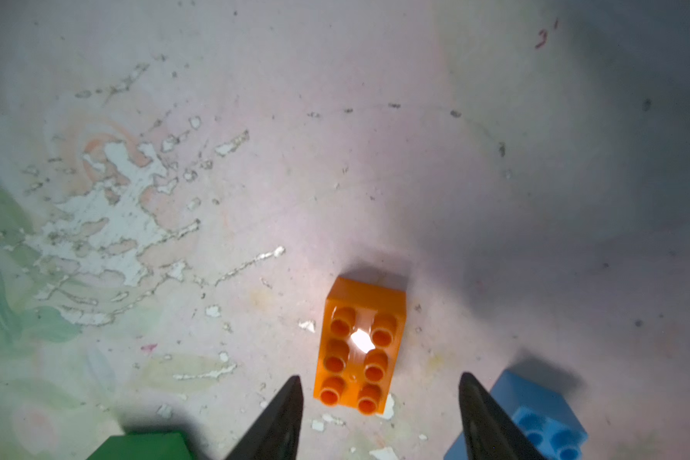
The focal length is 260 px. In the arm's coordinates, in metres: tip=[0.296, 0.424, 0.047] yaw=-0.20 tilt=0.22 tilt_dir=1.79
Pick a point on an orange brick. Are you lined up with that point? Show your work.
Orange brick: at (360, 338)
Spot straight below the gripper: (377, 367)
Offset right in the picture ≈ -0.007 m
Offset up in the picture ≈ 0.010 m
Picture right, in the arm's axes = (cos(yaw), sin(yaw)) = (cos(-0.20), sin(-0.20)) = (0.980, -0.199)
Picture up, in the arm's axes = (-sin(yaw), cos(yaw)) = (0.199, 0.980)
Move = offset right × picture right + offset up × picture up = -0.007 × (0.980, -0.199) + 0.010 × (0.199, 0.980) = (-0.005, 0.011) m
New position = tip + move = (0.296, 0.424) + (-0.005, 0.011) = (0.291, 0.435) m
Distance to move = √((-0.005)² + 0.011²) = 0.012 m
Lined up (within 0.02 m)? 0.012 < 0.02, so yes
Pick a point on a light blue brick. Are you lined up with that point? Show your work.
Light blue brick: at (532, 415)
Spot straight below the gripper: (377, 367)
Offset right in the picture ≈ 0.064 m
Offset up in the picture ≈ -0.021 m
Picture right, in the arm's axes = (cos(yaw), sin(yaw)) = (cos(-0.20), sin(-0.20)) = (0.980, -0.199)
Picture up, in the arm's axes = (-sin(yaw), cos(yaw)) = (0.199, 0.980)
Move = offset right × picture right + offset up × picture up = 0.064 × (0.980, -0.199) + (-0.021) × (0.199, 0.980) = (0.059, -0.033) m
New position = tip + move = (0.296, 0.424) + (0.059, -0.033) = (0.355, 0.391) m
Distance to move = √(0.059² + (-0.033)²) = 0.068 m
Lined up (within 0.02 m)? 0.068 ≥ 0.02, so no
